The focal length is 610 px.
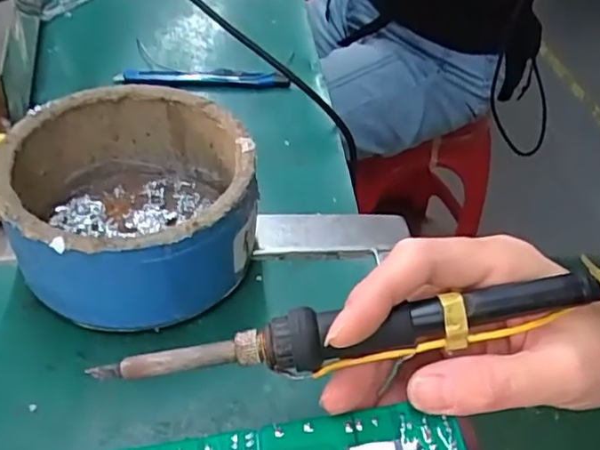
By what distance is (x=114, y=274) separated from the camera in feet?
0.879

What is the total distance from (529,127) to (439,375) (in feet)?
3.617

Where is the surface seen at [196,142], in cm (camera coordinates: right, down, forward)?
(-5.9, -4.7, 35.4)

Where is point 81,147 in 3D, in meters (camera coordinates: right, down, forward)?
(-0.122, -0.044, 0.349)

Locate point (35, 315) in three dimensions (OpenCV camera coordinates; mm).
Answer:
(-132, 45, 310)

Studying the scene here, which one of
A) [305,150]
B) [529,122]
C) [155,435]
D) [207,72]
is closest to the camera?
[155,435]

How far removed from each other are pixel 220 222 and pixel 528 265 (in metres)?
0.132

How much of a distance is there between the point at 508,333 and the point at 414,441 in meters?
0.052

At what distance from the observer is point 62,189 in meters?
0.350

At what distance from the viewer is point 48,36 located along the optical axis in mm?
523

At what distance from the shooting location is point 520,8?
0.897 meters

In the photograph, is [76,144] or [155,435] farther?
[76,144]

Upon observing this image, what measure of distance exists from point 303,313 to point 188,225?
0.249 feet

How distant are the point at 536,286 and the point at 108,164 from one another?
0.830 feet

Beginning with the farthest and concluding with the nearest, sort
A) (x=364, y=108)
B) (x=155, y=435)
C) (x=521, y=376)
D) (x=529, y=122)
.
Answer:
(x=529, y=122) > (x=364, y=108) > (x=155, y=435) > (x=521, y=376)

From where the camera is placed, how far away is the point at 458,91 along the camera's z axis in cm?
95.2

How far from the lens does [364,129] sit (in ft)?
2.938

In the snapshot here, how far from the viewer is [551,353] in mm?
217

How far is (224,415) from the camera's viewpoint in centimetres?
27.5

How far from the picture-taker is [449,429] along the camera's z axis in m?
0.218

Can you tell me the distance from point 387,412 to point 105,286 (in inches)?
5.25

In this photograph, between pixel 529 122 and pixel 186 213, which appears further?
pixel 529 122

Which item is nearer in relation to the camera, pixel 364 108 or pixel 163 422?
pixel 163 422
